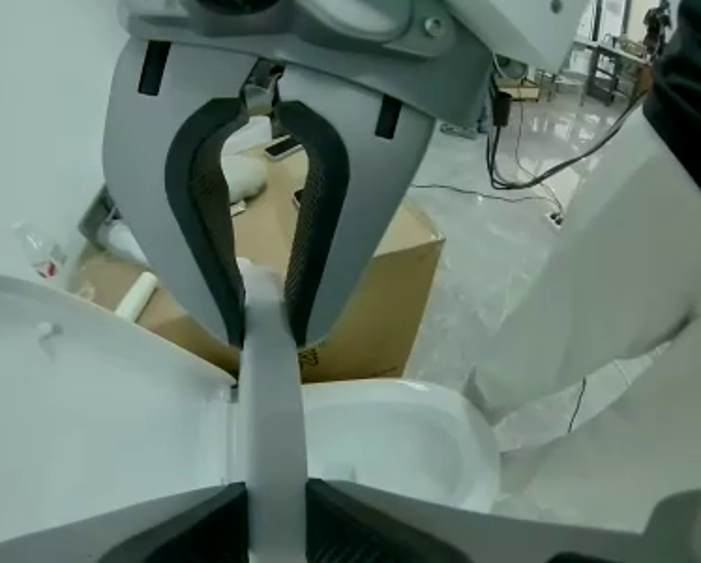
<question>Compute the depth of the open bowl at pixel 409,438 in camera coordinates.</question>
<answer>57.3 centimetres</answer>
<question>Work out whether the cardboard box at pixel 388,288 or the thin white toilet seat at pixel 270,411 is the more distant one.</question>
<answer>the cardboard box</answer>
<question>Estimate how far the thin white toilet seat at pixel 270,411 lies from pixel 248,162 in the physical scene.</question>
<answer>61.1 centimetres</answer>
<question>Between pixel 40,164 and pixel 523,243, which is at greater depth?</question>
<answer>pixel 523,243</answer>
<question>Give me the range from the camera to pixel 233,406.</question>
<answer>46.4 centimetres</answer>
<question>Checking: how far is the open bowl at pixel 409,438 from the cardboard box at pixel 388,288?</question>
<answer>34.0 centimetres</answer>
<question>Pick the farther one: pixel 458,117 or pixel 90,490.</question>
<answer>pixel 90,490</answer>
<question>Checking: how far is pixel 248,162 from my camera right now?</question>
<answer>59.4 centimetres</answer>
